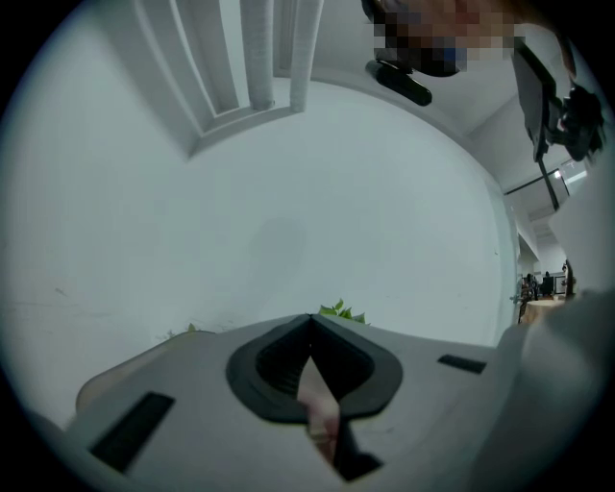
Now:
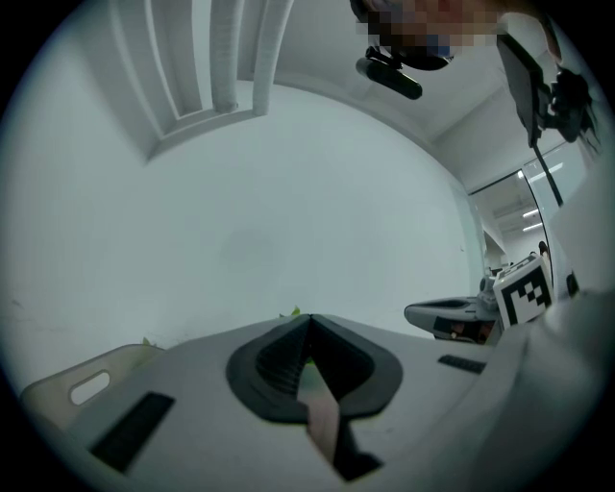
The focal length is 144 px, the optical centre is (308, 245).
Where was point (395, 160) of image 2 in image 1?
[431, 157]
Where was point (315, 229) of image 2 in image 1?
[356, 226]
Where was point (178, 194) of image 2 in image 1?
[223, 190]
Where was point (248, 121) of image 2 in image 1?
[286, 118]
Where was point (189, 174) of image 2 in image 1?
[233, 170]
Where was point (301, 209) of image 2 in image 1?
[342, 206]
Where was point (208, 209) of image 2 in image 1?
[253, 204]
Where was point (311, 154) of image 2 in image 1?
[350, 151]
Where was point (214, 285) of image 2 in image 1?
[260, 276]
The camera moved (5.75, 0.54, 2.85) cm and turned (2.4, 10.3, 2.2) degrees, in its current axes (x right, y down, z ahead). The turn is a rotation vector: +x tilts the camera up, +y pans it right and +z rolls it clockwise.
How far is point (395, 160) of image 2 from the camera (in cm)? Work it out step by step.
Same point in image 1: (431, 157)
Lens distortion: too large to triangulate
Estimated depth ≈ 89.6 cm
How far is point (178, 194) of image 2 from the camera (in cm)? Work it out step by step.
Same point in image 1: (223, 190)
Lens distortion: too large to triangulate
Estimated depth ≈ 43.0 cm
